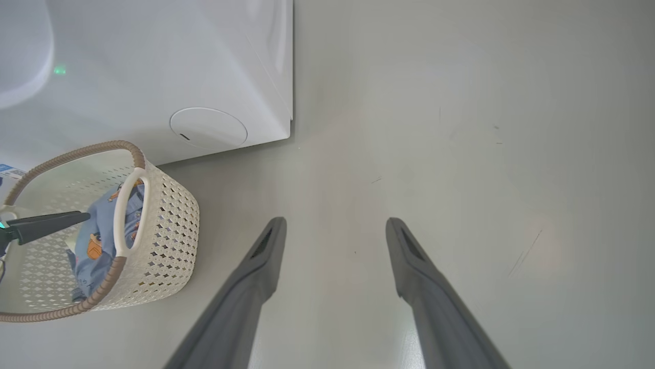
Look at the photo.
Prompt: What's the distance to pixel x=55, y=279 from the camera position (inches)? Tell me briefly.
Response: Depth: 15 in.

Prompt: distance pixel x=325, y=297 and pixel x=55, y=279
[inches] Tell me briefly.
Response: About 17 in.

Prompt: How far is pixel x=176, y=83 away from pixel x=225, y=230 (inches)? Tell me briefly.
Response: Best guess: 8 in.

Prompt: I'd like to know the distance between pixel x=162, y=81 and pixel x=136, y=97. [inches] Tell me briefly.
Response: Approximately 2 in.

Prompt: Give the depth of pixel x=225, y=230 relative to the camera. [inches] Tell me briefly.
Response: 15 in from the camera.

